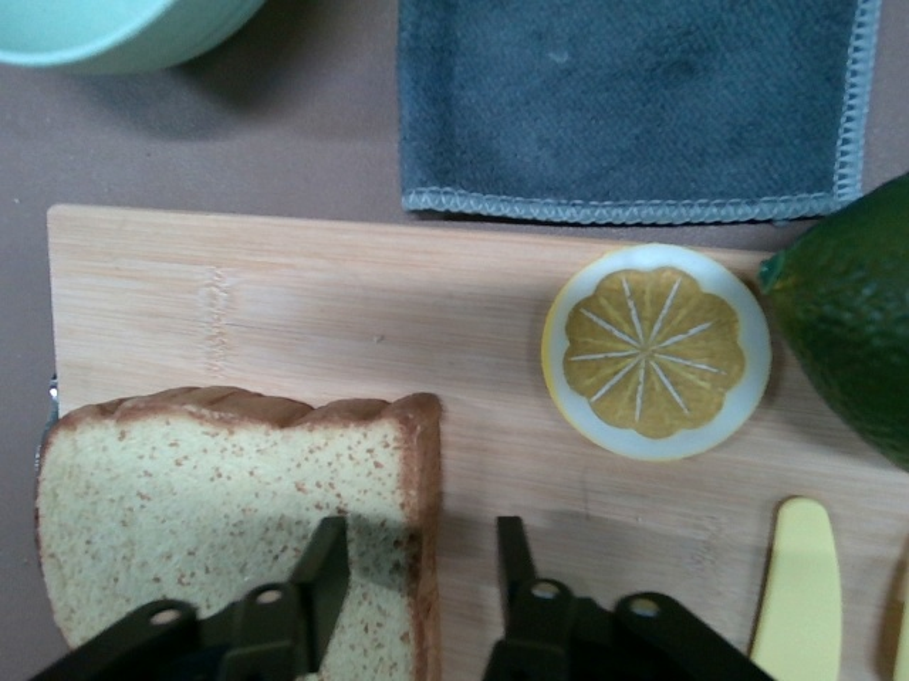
grip width for the lemon slice at (658, 336): 0.059 m.
the yellow knife at (800, 620) distance to camera: 0.151 m.
Euclidean distance the yellow knife at (800, 620) to the lemon slice at (658, 336): 0.089 m.
